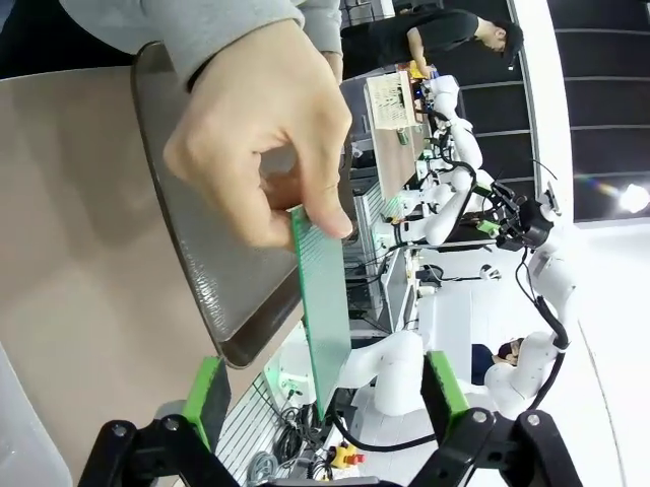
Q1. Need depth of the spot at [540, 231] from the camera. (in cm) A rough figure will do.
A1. approx. 65 cm

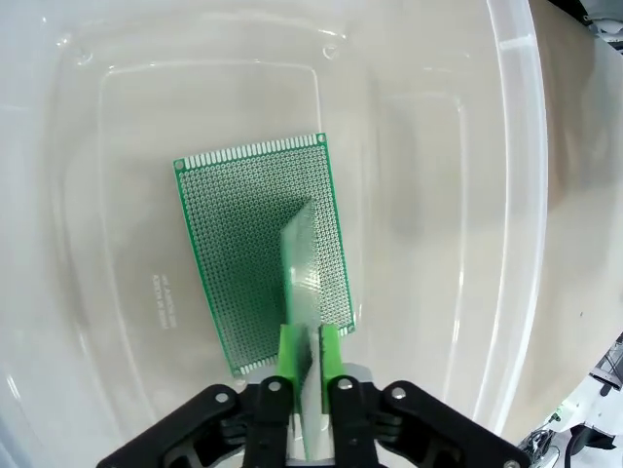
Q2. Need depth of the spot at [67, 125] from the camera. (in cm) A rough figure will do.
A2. approx. 13 cm

